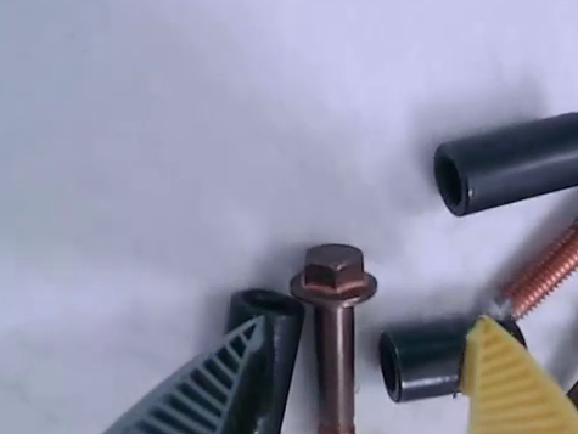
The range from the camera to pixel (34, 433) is 13.6 cm.
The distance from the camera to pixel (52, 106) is 12.6 cm.
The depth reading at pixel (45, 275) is 13.1 cm.
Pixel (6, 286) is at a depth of 13.0 cm.
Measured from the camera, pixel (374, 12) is 13.2 cm away.
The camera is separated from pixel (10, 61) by 12.3 cm.
